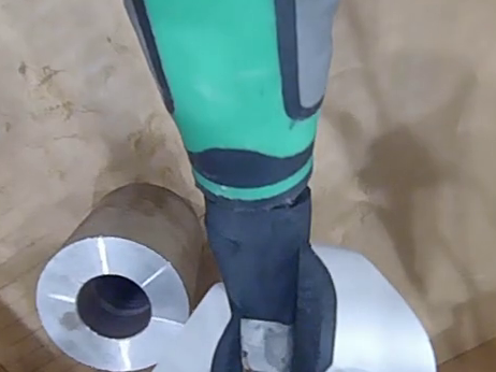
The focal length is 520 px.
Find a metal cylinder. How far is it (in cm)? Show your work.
Pixel: (115, 291)
Edges: (67, 354), (190, 206)
Span in pixels = √((190 − 67)² + (354 − 206)²) = 192 px
Actual span ≈ 5.9 cm
Depth = focal length × actual span / span in pixels = 520 × 5.9 / 192 = 16.0 cm
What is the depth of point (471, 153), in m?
0.180
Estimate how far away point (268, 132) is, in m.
0.073
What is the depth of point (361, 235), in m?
0.190
